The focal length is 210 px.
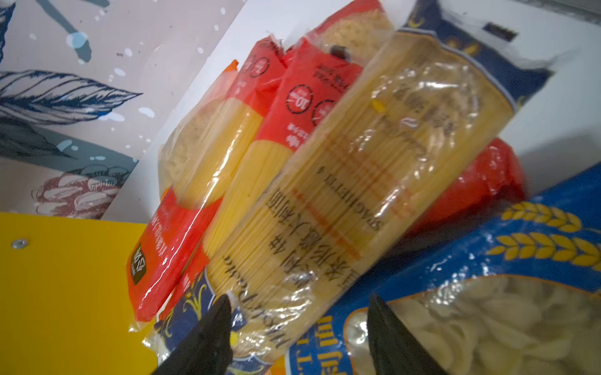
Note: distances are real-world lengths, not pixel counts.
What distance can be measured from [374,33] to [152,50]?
15.87 inches

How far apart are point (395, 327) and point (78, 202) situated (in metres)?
0.69

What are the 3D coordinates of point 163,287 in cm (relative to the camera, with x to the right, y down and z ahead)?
(-12.9, 9.1, 19.9)

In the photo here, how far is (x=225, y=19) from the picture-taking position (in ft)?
1.32

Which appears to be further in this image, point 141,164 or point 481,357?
point 141,164

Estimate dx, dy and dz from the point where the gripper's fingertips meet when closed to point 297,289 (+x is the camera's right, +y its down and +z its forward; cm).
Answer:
(0.0, 0.9, 3.3)

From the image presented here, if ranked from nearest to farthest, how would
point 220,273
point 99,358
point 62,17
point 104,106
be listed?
1. point 220,273
2. point 99,358
3. point 62,17
4. point 104,106

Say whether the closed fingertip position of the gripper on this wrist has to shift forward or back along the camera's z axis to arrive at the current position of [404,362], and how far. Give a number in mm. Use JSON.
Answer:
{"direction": "back", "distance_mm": 32}

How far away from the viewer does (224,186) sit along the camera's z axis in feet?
0.62

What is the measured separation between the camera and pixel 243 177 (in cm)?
17.2

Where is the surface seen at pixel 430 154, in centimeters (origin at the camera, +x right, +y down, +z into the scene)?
(6.5, -1.4, 10.5)

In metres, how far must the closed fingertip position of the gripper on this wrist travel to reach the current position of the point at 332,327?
0.05

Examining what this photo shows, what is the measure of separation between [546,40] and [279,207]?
21.2cm

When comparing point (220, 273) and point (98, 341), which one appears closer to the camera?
point (220, 273)

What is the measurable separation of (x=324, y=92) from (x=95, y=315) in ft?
1.16

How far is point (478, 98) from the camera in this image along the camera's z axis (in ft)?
0.33

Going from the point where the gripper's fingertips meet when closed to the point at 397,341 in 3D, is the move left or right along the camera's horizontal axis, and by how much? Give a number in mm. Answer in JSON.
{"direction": "right", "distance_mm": 32}

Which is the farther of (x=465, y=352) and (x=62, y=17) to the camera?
(x=62, y=17)

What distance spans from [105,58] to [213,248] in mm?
405

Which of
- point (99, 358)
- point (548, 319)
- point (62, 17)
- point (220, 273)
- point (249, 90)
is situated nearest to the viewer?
point (548, 319)

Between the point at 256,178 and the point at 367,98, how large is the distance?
0.313ft

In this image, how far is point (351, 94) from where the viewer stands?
11.9cm

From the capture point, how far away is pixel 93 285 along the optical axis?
266 millimetres

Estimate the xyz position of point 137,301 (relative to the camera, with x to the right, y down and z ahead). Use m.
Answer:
(-0.153, 0.104, 0.200)

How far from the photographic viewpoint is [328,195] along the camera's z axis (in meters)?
0.12

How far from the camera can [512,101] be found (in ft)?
0.32

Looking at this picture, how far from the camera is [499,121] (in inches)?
3.95
